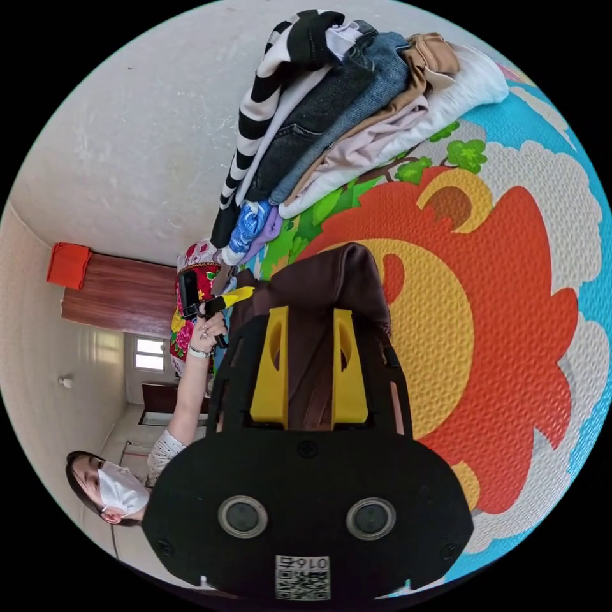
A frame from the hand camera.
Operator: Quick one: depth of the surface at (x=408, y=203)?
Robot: 177mm
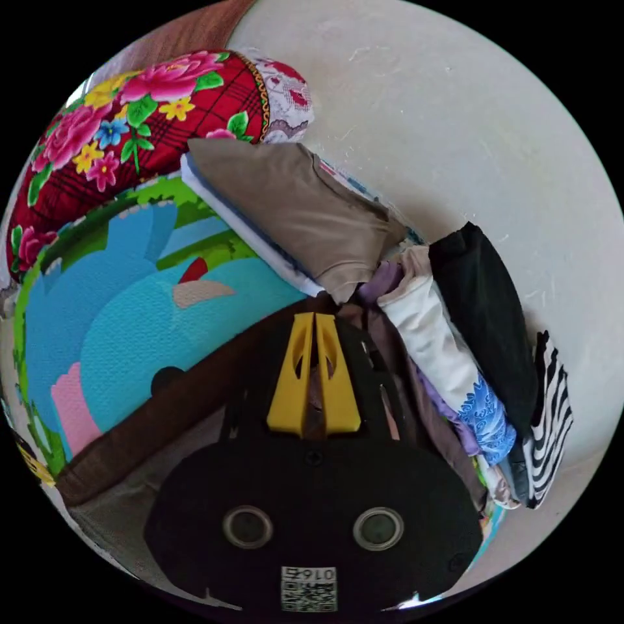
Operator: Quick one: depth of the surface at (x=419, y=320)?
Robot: 232mm
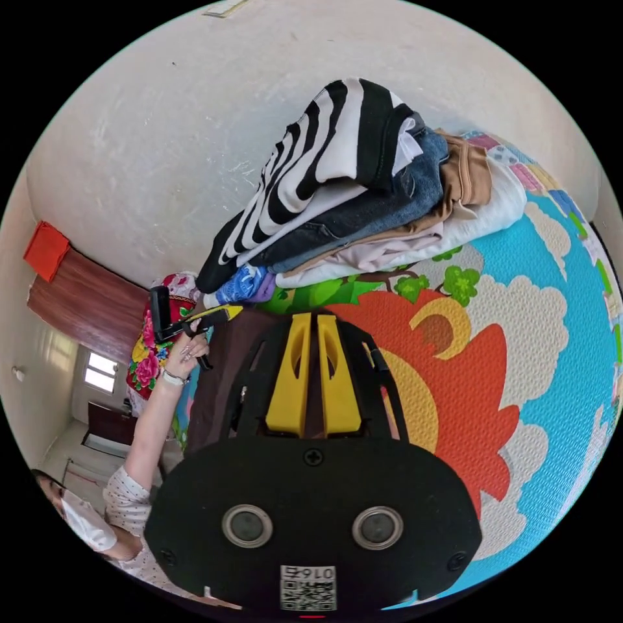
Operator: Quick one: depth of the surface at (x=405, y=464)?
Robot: 41mm
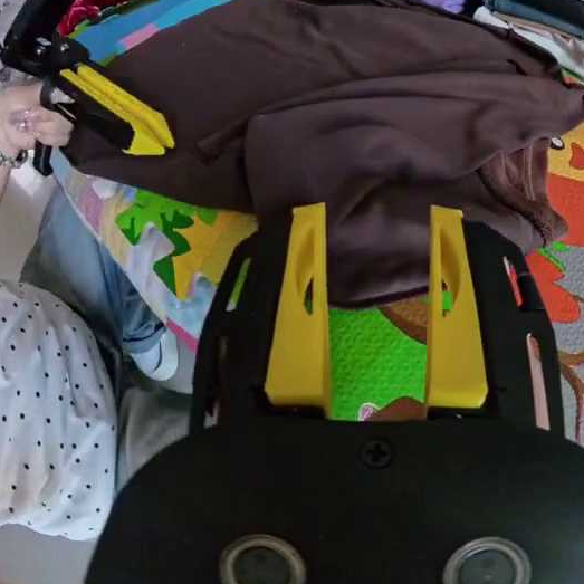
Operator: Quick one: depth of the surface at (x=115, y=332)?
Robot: 667mm
